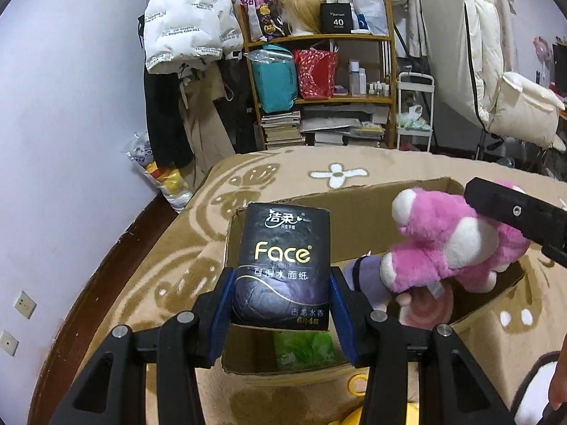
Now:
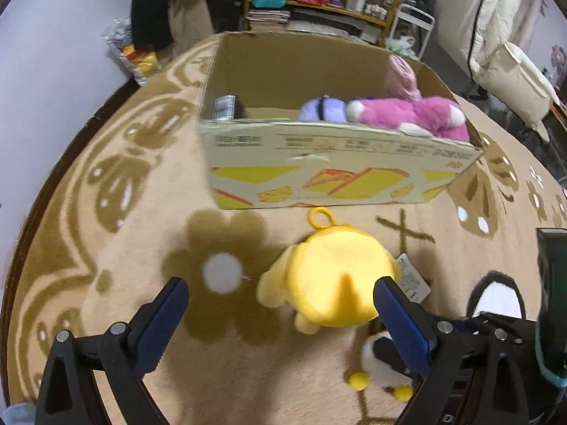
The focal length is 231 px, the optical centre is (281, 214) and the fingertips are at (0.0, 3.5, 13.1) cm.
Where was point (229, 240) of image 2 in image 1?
[271, 415]
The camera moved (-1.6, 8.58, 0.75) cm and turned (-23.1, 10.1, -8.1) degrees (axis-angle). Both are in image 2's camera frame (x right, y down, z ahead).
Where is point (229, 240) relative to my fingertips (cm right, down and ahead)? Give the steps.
In image 1: (271, 415)
Lens distortion: too large to triangulate
Estimated depth ≈ 19.7 cm
Right of the camera = (x − centre x) × depth / focal length = (229 − 281) × 19.7 / 231 = -4.4 cm
Down from the camera = (y − centre y) × depth / focal length = (240 − 214) × 19.7 / 231 = 2.2 cm
Offset = (right, down, depth) − fingertips = (-4.4, 2.2, 19.7) − (0.0, 3.5, 13.1) = (-4.4, -1.3, 6.6) cm
Between the fingers? no
